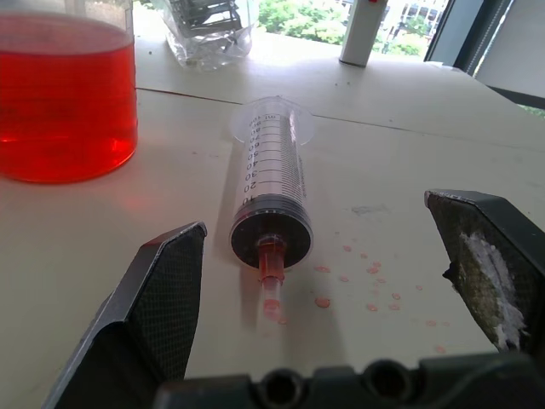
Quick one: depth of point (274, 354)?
It's roughly 12.2 cm from the lens.
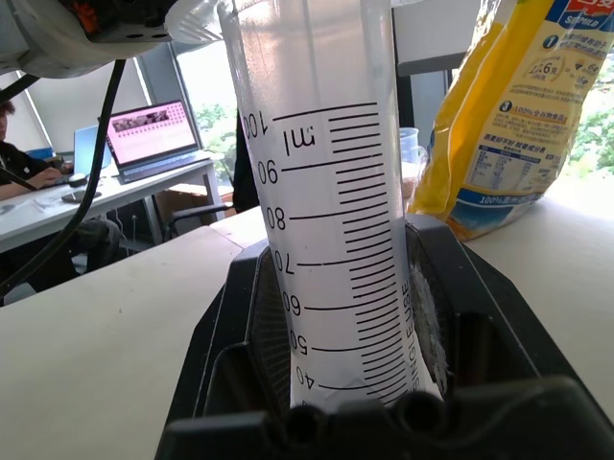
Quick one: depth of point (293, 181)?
It's roughly 7.5 cm from the lens.
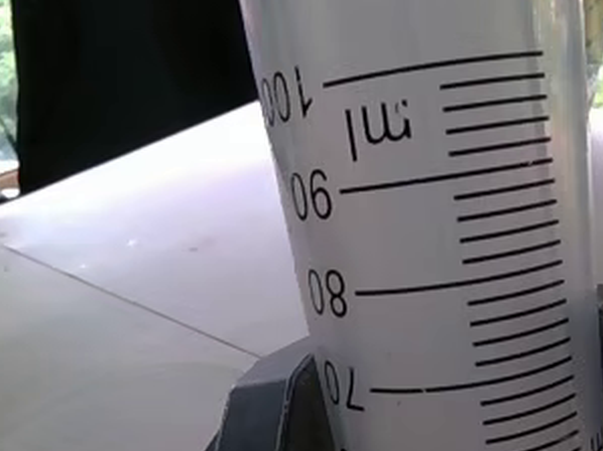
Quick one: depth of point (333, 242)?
It's roughly 8.0 cm from the lens.
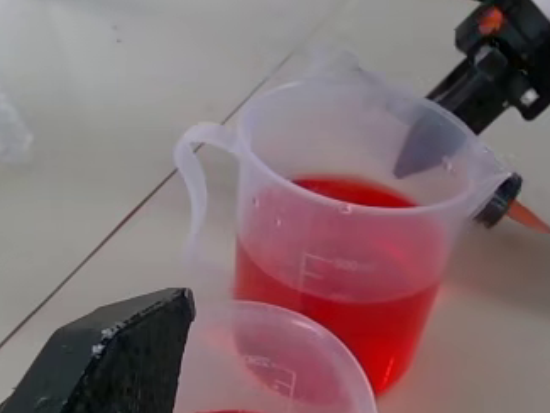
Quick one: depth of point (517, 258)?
It's roughly 36.6 cm from the lens.
